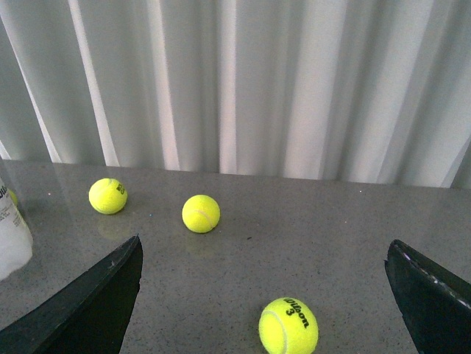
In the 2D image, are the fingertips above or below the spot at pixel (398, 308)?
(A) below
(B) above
B
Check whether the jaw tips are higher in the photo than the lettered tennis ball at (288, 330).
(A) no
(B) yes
B
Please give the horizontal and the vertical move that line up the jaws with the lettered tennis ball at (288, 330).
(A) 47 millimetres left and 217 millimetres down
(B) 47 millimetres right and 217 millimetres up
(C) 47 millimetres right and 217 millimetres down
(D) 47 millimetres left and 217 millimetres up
C
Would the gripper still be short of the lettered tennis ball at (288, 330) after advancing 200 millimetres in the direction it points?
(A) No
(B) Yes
A
